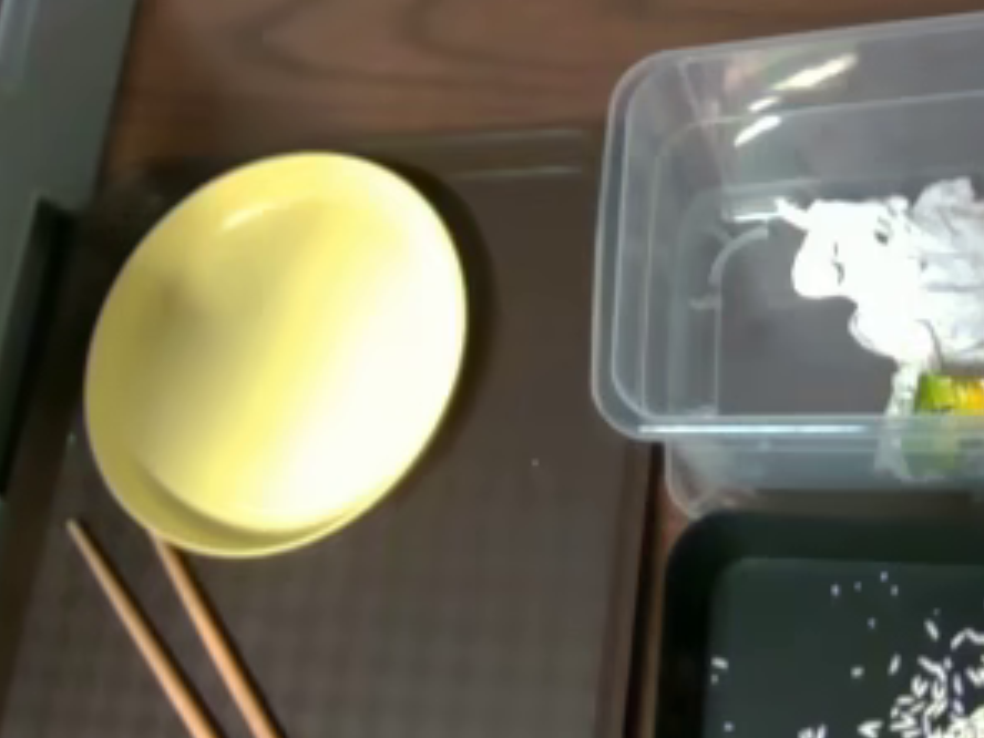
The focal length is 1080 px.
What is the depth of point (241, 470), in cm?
47.3
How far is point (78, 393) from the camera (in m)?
0.508
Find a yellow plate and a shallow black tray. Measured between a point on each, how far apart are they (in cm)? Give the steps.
Yellow plate: at (274, 357), depth: about 48.4 cm
Shallow black tray: at (762, 643), depth: about 39.2 cm
Difference across the image: about 23.3 cm
Depth difference = 48.4 - 39.2 = 9.2 cm
Total distance = sqrt(difference across the image^2 + depth difference^2) = sqrt(23.3^2 + 9.2^2) = 25.1 cm
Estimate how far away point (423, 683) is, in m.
0.424
